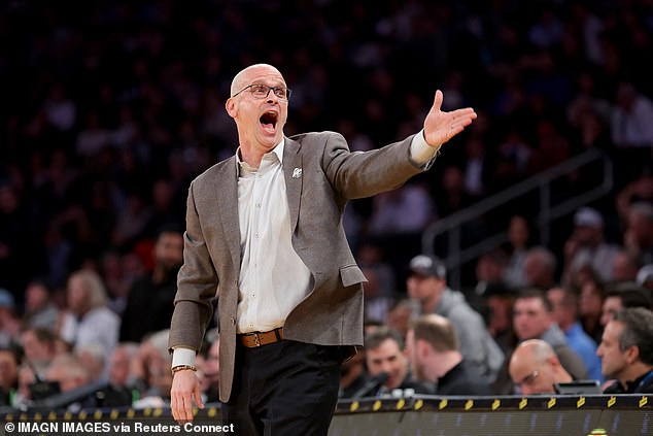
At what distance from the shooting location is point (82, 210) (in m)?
27.4

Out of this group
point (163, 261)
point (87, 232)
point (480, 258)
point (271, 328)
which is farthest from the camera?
point (87, 232)

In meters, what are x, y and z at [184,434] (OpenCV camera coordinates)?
(-0.59, 0.90, 9.99)

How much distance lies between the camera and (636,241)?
1911cm

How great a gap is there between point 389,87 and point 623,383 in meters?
14.7

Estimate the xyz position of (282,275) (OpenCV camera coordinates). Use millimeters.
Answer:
(-145, 192, 7988)

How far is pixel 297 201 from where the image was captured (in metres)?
8.02

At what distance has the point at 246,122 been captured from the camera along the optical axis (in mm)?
8344

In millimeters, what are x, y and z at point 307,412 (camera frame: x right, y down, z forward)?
(-61, 621, 7672)

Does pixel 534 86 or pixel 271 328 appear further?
pixel 534 86

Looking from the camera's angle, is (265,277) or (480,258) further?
(480,258)

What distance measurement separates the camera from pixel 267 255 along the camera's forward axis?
807 cm

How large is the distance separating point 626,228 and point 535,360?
324 inches

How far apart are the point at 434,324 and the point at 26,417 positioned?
437 cm

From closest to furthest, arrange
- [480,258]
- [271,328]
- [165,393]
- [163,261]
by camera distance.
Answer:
1. [271,328]
2. [165,393]
3. [163,261]
4. [480,258]

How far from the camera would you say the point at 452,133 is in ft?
23.4

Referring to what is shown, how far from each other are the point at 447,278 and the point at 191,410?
14.7 meters

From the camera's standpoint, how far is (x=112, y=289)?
25266 millimetres

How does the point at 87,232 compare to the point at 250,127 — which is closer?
the point at 250,127

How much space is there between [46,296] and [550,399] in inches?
613

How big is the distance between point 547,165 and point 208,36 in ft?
28.7

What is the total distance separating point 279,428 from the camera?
7.67 m

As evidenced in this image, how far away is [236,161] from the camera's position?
8523mm
